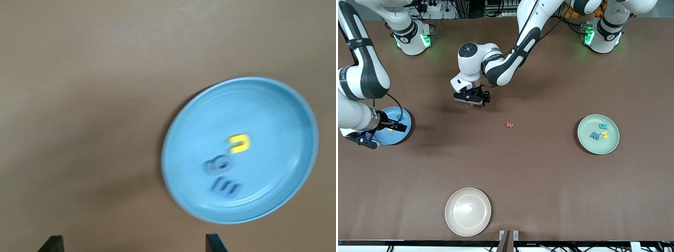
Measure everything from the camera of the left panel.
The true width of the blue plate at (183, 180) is 19.9 cm.
